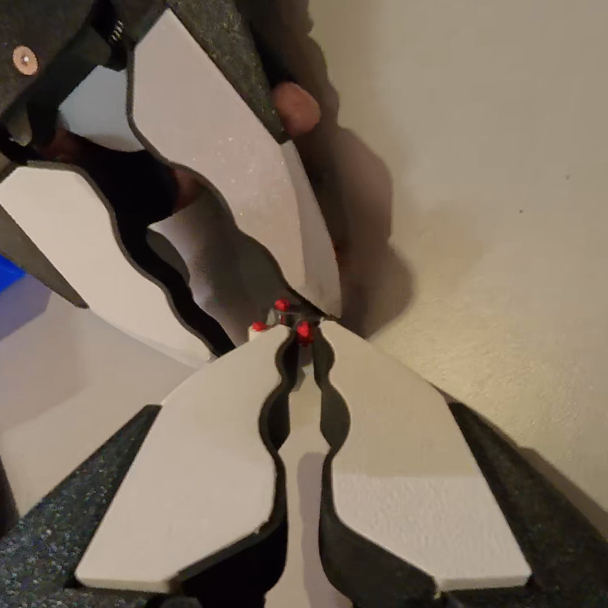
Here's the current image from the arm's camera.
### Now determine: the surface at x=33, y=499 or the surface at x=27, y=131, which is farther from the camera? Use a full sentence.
Comparing how far the surface at x=33, y=499 and the surface at x=27, y=131 are from the camera, the farther is the surface at x=33, y=499.

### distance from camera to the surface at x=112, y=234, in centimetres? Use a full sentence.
Looking through the camera, the surface at x=112, y=234 is about 13.9 centimetres away.

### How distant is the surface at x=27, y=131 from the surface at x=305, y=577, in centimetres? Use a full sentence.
The direct distance between the surface at x=305, y=577 and the surface at x=27, y=131 works out to 15.5 centimetres.

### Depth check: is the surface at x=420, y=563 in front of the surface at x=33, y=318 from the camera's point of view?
Yes

